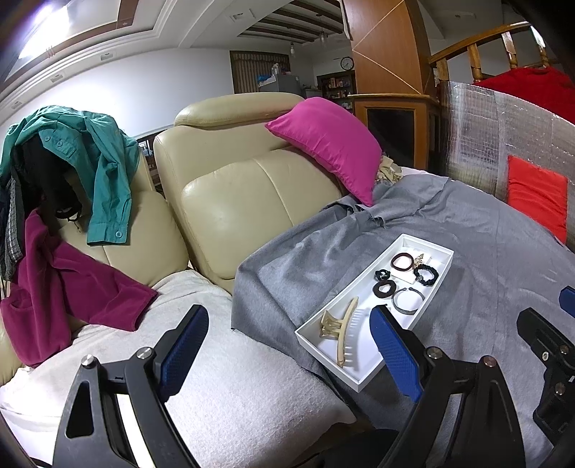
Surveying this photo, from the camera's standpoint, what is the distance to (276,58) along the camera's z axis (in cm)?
360.8

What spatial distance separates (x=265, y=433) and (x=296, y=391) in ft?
0.272

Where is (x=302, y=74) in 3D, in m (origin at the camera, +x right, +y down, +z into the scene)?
(0.383, -4.259, 4.210)

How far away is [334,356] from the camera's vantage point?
31.1 cm

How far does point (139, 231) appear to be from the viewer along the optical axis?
493 mm

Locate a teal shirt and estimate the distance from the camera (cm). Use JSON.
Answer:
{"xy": [104, 169], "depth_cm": 42.2}

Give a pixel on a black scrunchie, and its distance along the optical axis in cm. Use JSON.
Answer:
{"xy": [384, 288], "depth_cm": 39.2}

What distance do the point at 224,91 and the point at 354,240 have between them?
432.6 cm

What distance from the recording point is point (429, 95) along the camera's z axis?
0.667m

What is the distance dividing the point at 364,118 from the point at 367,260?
0.923 meters

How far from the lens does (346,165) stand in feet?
1.974

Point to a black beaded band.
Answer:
(425, 273)

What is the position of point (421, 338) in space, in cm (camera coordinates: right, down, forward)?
(21.9, 14.9, 28.8)

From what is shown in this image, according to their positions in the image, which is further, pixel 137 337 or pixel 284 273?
pixel 284 273

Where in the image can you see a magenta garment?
(68, 284)

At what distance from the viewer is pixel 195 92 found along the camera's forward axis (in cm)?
303.2

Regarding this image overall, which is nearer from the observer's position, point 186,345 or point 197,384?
point 186,345

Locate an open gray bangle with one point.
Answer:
(408, 300)

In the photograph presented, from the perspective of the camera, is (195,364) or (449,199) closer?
(195,364)

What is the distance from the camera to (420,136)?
82.1cm

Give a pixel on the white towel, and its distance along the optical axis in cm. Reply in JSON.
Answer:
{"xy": [234, 381], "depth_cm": 28.3}

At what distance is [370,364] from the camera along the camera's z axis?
0.286m

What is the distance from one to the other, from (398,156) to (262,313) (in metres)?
1.041
